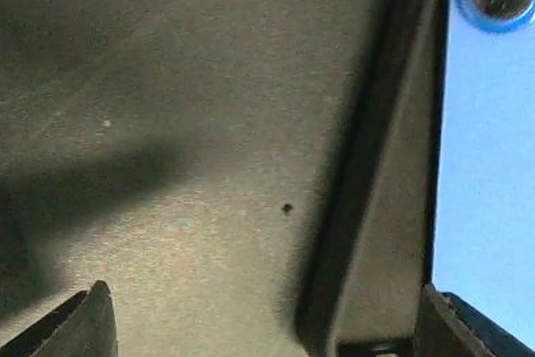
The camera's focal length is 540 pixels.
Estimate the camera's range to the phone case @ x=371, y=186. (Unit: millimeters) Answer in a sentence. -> Its depth is about 137 millimeters.
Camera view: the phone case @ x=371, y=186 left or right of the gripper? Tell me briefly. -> Right, that's it.
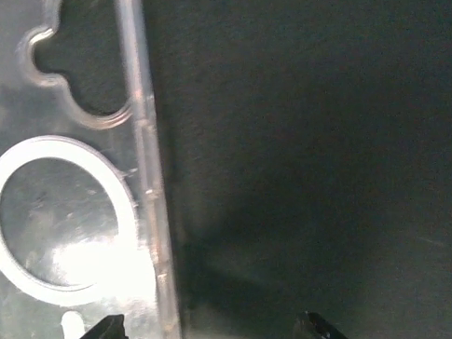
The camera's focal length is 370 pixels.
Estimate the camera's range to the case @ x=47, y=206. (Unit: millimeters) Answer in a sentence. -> Its depth is about 120 millimeters.
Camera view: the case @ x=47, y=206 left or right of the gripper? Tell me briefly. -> Left, that's it.
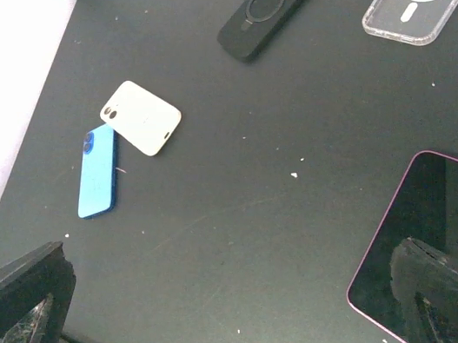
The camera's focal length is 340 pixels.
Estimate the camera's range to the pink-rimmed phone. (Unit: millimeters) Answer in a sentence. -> Its depth is about 269 millimeters.
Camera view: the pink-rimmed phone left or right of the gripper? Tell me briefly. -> Right, that's it.
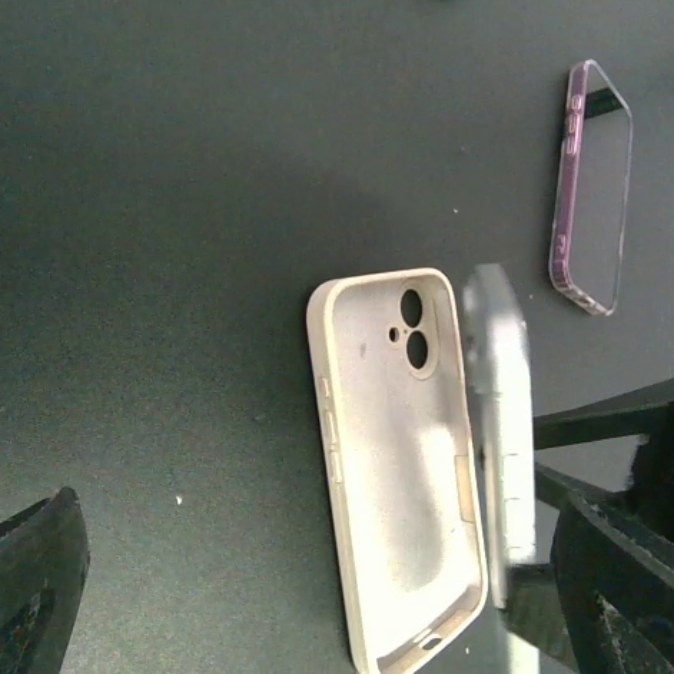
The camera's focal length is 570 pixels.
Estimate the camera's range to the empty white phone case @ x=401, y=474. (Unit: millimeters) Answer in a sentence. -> Its depth is about 227 millimeters.
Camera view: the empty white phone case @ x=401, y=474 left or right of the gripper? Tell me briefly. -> Right, that's it.
